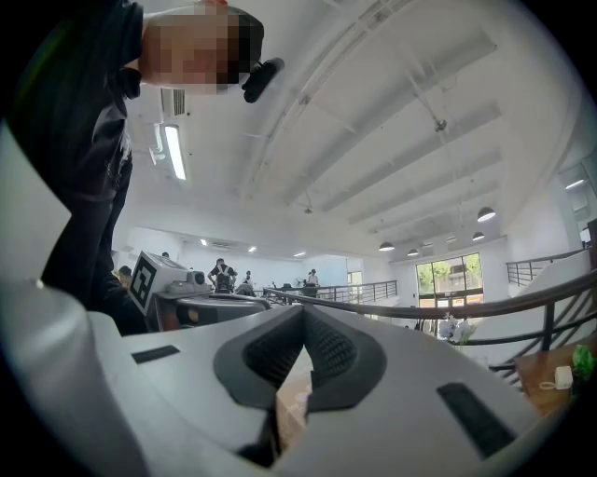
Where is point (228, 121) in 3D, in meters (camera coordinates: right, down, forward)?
(-1.212, -1.916, 1.787)

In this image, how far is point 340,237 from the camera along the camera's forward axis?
5.260 m

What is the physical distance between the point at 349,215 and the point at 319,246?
1830 millimetres

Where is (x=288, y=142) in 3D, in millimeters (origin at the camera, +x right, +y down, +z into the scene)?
(-242, -1828, 2403)

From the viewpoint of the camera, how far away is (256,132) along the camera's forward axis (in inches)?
80.86

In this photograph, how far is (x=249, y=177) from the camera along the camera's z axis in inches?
113.95

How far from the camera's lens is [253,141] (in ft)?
7.248

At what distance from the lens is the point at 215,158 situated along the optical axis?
2.490 meters

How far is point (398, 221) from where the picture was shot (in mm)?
5056

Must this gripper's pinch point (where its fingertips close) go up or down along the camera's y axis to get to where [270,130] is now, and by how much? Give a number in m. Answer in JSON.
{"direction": "up", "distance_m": 1.850}

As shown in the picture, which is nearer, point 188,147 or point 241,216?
point 188,147

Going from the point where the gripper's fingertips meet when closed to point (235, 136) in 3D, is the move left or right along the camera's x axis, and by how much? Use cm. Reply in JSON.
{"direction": "left", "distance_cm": 117.3}

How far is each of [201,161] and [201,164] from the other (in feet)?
0.272

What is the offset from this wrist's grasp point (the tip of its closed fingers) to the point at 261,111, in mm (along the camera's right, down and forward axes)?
(-601, -1988, 1588)

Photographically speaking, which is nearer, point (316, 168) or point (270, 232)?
point (316, 168)

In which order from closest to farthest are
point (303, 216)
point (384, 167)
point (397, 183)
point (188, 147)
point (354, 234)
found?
point (188, 147) → point (384, 167) → point (397, 183) → point (303, 216) → point (354, 234)

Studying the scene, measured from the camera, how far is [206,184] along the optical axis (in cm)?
319.9

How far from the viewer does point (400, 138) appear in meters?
2.135

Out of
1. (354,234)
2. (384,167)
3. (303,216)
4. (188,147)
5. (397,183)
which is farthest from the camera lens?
(354,234)

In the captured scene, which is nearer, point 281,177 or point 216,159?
point 216,159

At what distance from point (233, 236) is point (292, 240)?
5.627ft

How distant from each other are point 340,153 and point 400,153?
1.475m

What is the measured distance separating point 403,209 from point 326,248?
124.86 inches

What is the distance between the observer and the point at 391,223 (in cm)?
529.5

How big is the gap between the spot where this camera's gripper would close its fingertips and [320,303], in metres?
1.700

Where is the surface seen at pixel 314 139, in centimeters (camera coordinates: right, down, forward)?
(25.7, -185.6, 235.1)

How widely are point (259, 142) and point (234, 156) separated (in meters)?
0.758
